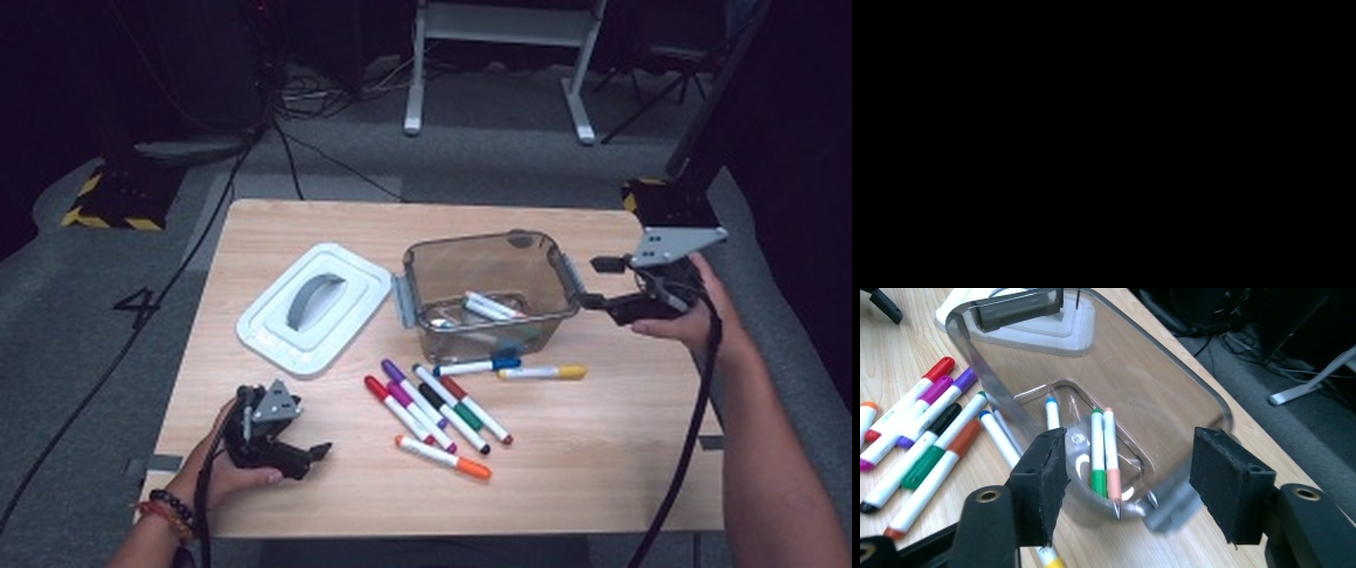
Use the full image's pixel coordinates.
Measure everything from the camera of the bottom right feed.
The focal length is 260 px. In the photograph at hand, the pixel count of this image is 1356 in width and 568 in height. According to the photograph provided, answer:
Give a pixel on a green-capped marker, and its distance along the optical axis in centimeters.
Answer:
(1097, 454), 29.5 centimeters

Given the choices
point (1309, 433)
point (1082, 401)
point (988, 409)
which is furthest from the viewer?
point (1309, 433)

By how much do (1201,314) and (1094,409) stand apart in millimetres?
1561

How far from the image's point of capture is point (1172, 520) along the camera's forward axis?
17.3 centimetres

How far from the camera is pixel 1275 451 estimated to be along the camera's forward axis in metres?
0.390

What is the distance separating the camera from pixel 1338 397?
1713 millimetres

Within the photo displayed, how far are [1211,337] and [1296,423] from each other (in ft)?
2.572

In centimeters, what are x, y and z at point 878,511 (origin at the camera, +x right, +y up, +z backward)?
(-21.2, -7.8, -23.4)

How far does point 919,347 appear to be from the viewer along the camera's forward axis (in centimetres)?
34.9

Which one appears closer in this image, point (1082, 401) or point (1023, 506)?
point (1023, 506)

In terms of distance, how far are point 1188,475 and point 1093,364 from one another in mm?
231

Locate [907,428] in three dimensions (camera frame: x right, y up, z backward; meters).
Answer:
(-0.214, -0.001, -0.270)

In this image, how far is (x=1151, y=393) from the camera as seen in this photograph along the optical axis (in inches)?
12.14

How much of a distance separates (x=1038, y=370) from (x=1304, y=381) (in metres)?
2.011

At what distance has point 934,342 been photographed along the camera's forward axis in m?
0.361

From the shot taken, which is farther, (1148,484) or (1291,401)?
(1291,401)

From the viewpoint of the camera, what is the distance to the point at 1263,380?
1.654 m

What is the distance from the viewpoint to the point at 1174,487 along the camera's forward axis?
171mm
